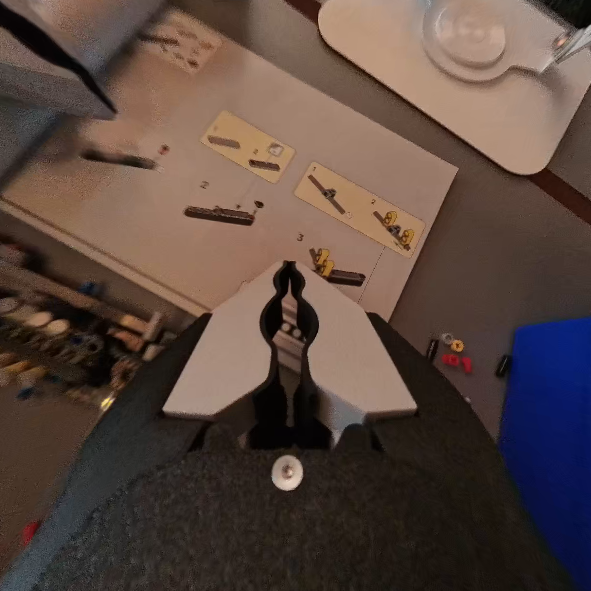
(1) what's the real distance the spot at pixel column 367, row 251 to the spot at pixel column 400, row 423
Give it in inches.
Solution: The distance of the spot at pixel column 367, row 251 from the spot at pixel column 400, row 423 is about 5.6 in.
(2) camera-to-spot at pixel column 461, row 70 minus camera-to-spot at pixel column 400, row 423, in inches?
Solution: With the spot at pixel column 400, row 423 set to zero depth, the spot at pixel column 461, row 70 sits at 6.1 in.
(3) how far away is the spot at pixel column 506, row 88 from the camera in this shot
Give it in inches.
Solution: From the viewpoint of this photo, the spot at pixel column 506, row 88 is 8.8 in away.
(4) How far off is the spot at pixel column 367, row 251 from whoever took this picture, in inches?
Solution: The depth of the spot at pixel column 367, row 251 is 7.4 in.
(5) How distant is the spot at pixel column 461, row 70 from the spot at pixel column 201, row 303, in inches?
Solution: A string stretched from the spot at pixel column 201, row 303 to the spot at pixel column 461, row 70 would measure 11.0 in.
